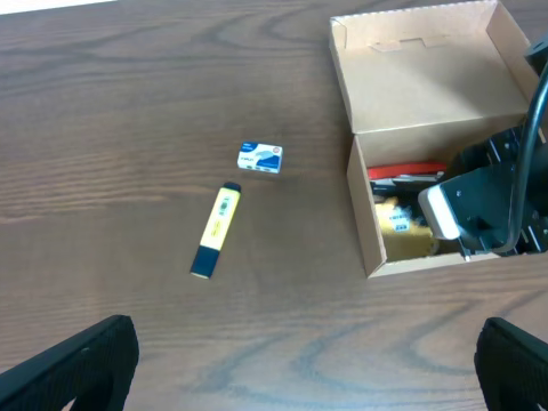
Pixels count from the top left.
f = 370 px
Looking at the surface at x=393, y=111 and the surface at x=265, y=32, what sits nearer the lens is the surface at x=393, y=111.
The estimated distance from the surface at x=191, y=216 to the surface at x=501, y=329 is 16.3 inches.
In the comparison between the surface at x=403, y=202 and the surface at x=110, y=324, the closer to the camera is the surface at x=110, y=324.
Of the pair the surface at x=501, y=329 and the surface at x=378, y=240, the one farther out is the surface at x=378, y=240.
